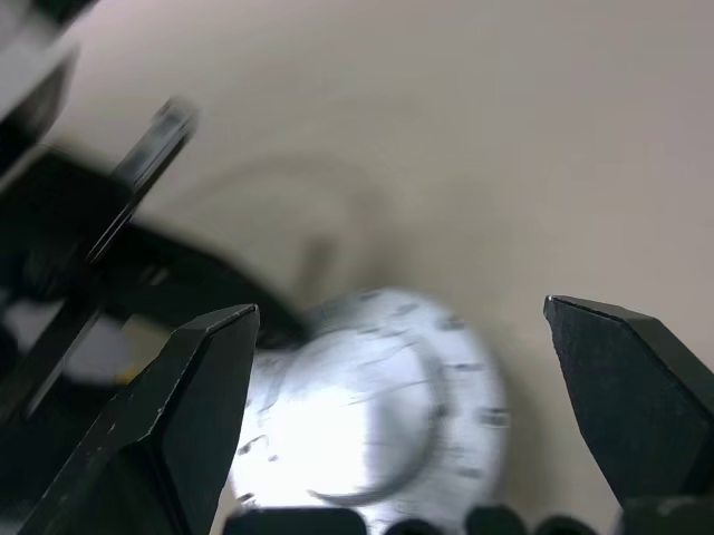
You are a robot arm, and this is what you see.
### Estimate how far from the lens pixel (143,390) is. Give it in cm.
Estimated at 6.4 centimeters.

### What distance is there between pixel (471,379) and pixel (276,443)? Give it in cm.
roughly 6.6 centimeters

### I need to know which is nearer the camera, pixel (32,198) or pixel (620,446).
The closer one is pixel (620,446).

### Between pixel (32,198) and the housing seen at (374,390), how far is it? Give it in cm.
Just about 11.2 centimeters.

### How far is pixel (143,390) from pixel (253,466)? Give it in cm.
My estimate is 9.1 centimeters.

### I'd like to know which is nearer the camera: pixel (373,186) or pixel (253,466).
I'd say pixel (253,466).

